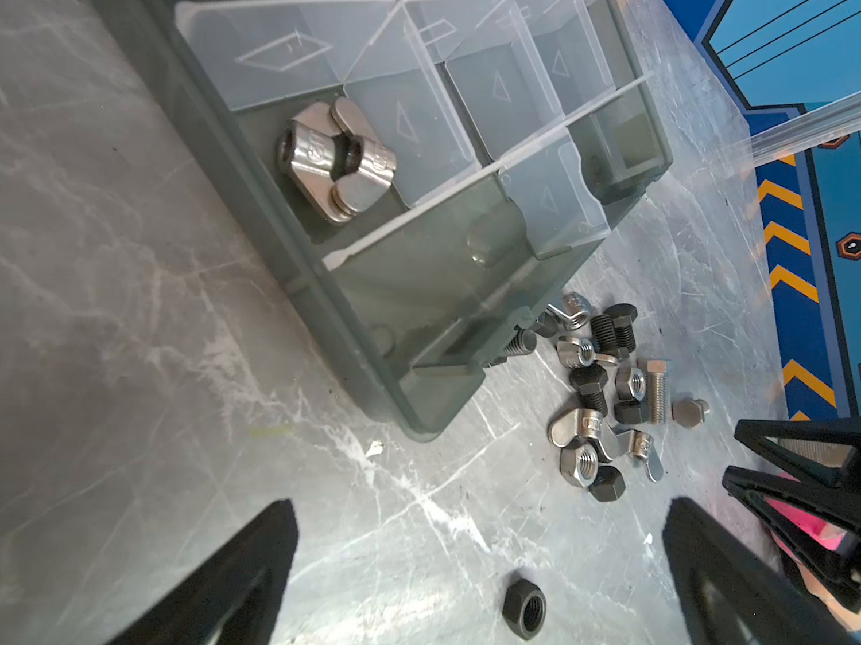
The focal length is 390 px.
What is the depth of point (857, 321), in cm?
63.2
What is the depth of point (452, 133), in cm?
15.2
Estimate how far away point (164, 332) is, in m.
0.129
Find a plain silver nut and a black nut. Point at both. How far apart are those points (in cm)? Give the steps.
Plain silver nut: at (578, 462), depth ≈ 24.2 cm
Black nut: at (524, 601), depth ≈ 19.8 cm
Difference across the image ≈ 6.3 cm
Depth difference = 24.2 - 19.8 = 4.4 cm
Total distance = √(difference across the image² + depth difference²) = √(6.3² + 4.4²) = 7.7 cm
